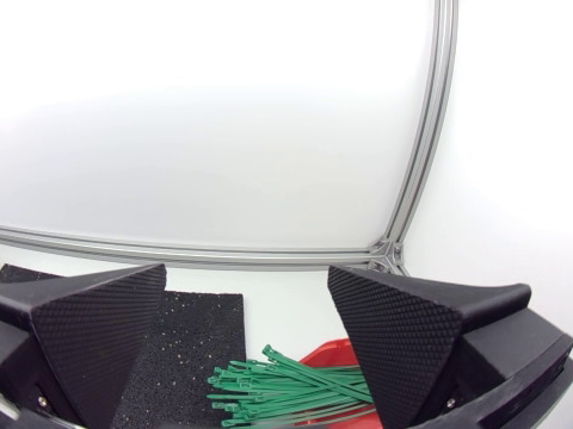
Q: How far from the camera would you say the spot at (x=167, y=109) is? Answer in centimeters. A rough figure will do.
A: 43
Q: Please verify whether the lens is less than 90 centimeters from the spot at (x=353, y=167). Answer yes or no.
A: Yes
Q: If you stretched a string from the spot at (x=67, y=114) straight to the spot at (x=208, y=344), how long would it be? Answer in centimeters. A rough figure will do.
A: 51
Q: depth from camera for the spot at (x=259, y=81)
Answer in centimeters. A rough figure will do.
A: 43
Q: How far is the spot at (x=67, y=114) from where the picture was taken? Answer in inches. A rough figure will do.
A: 15
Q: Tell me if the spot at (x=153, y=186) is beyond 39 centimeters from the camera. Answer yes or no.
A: Yes
